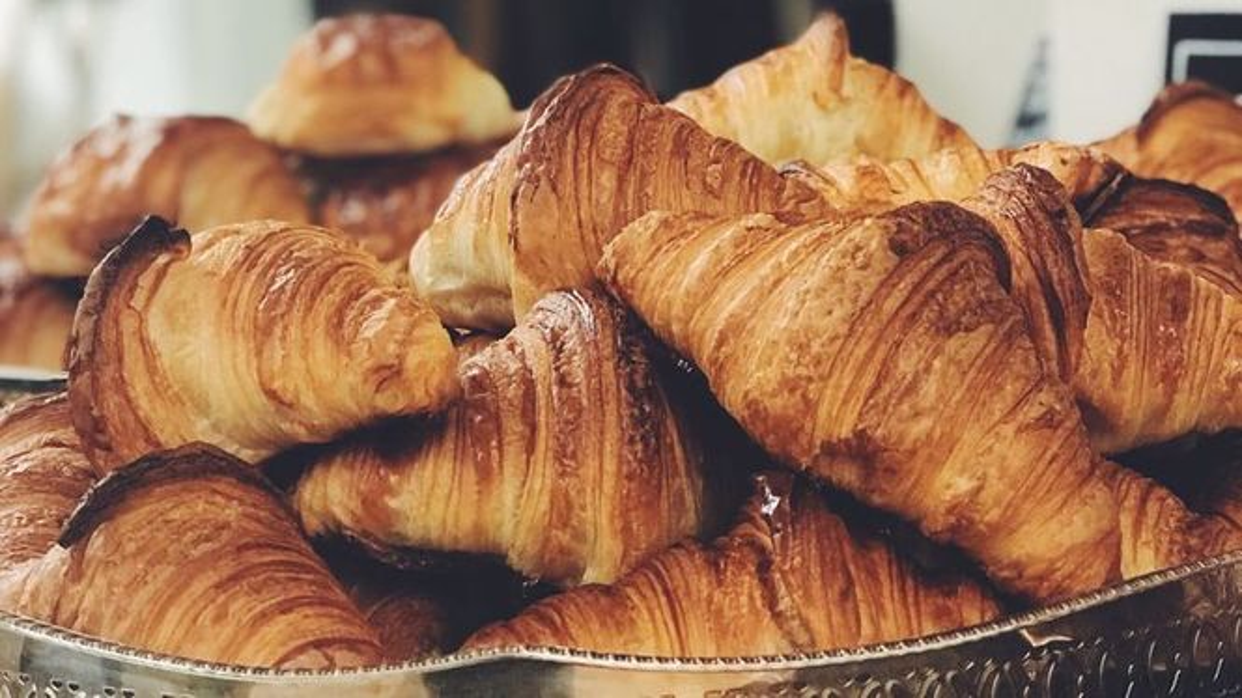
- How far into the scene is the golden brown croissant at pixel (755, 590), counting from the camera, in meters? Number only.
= 0.620
